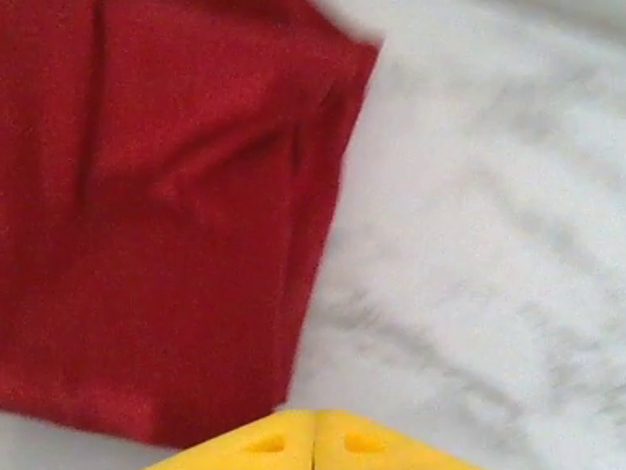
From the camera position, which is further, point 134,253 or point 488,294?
point 488,294

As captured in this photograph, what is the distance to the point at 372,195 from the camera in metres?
0.33

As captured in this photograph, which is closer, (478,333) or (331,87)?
(331,87)

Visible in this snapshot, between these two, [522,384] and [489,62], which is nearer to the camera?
[522,384]

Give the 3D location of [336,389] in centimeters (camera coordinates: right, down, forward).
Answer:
(1.1, 7.3, 30.0)

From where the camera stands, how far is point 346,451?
0.08 m

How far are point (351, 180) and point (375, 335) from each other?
8.0 cm

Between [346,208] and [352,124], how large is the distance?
0.141 feet

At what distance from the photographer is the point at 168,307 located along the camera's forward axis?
0.26m

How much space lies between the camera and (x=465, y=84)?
36.7cm

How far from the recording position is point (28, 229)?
9.92 inches

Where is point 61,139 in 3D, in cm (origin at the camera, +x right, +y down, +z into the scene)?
(-10.5, -4.0, 26.4)

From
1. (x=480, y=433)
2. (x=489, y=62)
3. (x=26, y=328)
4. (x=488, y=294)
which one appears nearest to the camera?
(x=26, y=328)

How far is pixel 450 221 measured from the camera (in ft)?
1.11

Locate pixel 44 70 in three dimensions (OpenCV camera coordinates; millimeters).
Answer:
(-111, -68, 264)

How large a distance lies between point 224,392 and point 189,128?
114 millimetres

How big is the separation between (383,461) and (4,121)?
234 millimetres

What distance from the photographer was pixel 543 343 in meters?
0.33

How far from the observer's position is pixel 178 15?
0.948 ft

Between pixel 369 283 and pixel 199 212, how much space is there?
0.09m

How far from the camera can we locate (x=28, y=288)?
9.73 inches

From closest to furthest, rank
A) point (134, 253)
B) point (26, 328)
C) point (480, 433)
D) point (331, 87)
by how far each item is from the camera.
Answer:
point (26, 328) → point (134, 253) → point (331, 87) → point (480, 433)

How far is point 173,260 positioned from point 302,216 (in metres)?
0.06
